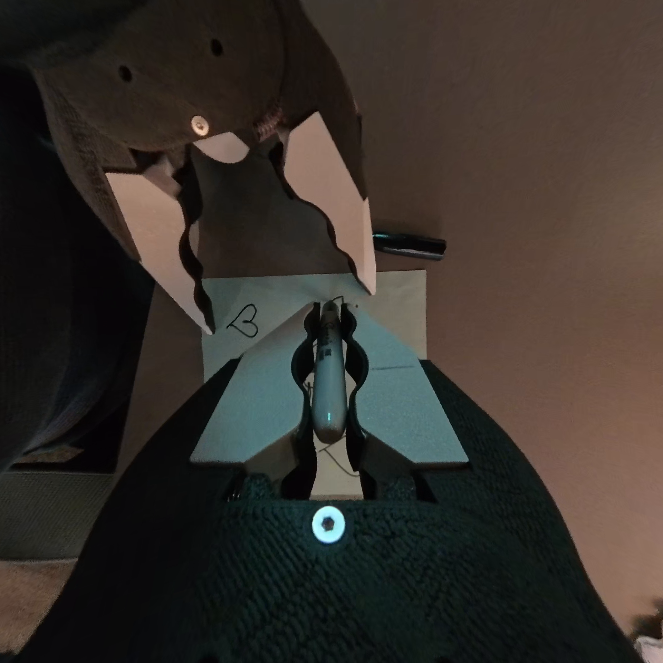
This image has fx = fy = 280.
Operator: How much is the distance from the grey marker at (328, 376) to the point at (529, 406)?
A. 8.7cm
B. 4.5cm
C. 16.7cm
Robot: C
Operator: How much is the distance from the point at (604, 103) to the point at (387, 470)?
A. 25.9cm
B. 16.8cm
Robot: A
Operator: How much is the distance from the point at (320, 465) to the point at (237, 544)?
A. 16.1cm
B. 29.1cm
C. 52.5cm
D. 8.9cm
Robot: A
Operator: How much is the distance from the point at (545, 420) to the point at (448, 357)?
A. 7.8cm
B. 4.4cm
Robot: A
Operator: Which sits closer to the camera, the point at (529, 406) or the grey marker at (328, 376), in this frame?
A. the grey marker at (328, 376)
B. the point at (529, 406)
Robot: A
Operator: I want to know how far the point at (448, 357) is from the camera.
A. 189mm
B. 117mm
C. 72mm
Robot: A
